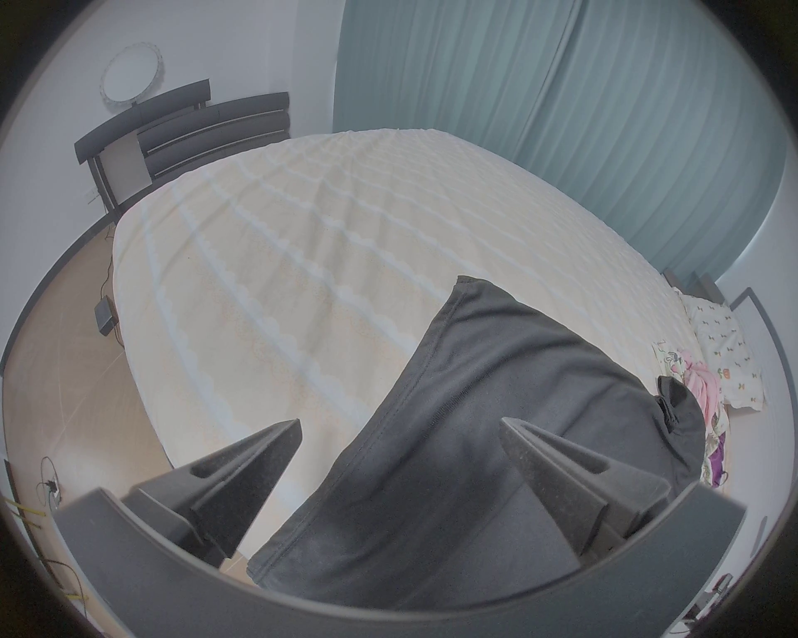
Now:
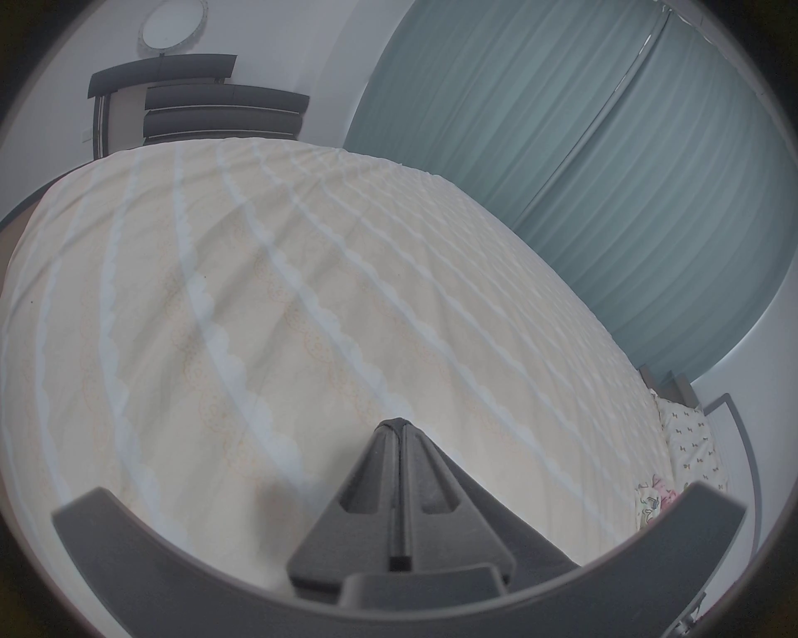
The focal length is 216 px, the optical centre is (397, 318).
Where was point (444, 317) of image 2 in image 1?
[463, 217]
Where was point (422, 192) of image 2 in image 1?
[424, 147]
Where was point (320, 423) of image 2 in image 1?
[416, 257]
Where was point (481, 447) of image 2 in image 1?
[500, 271]
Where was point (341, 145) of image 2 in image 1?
[330, 125]
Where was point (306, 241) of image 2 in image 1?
[370, 192]
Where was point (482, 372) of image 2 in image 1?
[493, 241]
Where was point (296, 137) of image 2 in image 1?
[288, 133]
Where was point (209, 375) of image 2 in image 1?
[358, 247]
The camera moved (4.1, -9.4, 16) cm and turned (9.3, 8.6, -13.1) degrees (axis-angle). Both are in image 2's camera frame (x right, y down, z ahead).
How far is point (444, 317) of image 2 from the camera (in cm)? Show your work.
Match in image 1: (463, 217)
Lens distortion: too large to triangulate
Estimated depth ≈ 23.4 cm
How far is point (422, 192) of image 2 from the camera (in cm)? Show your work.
Match in image 1: (424, 147)
Lens distortion: too large to triangulate
Estimated depth ≈ 57.5 cm
